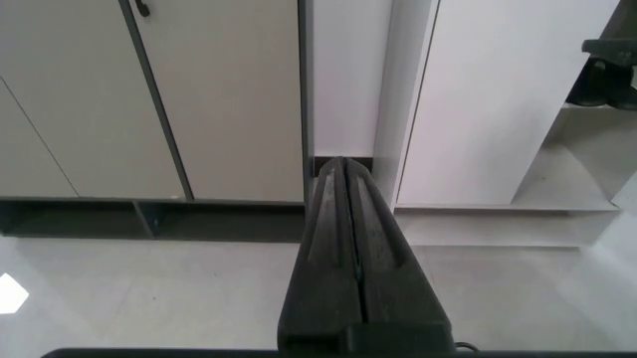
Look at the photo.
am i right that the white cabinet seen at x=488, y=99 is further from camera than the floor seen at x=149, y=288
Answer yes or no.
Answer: no
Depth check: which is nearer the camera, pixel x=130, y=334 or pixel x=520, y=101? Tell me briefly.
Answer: Pixel x=520, y=101 is the nearer one.
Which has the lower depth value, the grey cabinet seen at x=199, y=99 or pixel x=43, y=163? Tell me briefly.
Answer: The nearer one is the grey cabinet seen at x=199, y=99.
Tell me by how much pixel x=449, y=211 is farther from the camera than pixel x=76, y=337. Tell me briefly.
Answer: Estimated 16.5 centimeters.
